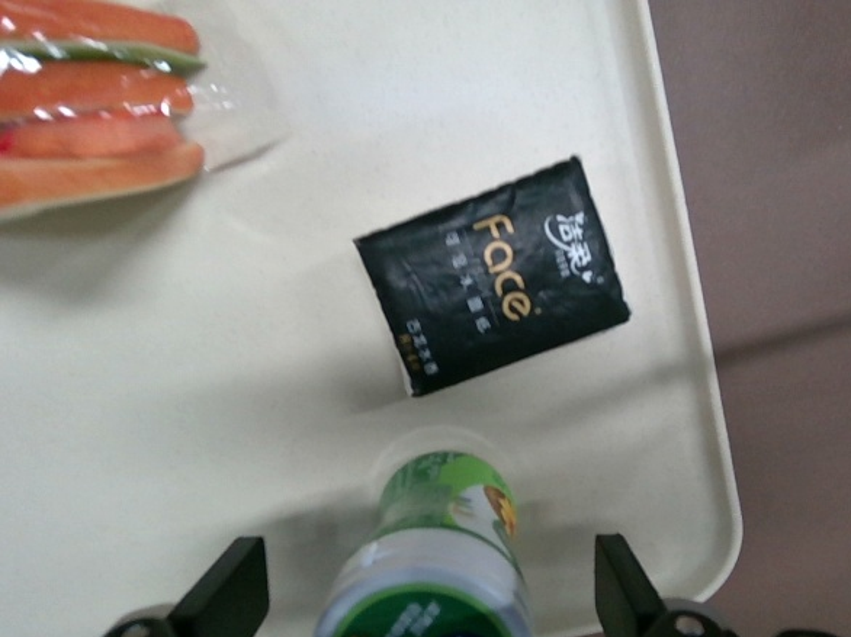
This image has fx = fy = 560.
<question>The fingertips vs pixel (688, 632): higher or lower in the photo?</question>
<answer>higher</answer>
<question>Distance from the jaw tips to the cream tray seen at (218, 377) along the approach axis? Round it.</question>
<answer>2 inches</answer>
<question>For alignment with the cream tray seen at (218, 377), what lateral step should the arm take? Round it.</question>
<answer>left by 3 inches</answer>
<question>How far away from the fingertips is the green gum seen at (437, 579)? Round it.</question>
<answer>1 inch</answer>
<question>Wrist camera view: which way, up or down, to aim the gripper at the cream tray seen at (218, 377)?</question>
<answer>up</answer>
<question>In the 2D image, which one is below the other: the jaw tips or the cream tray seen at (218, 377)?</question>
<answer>the jaw tips</answer>
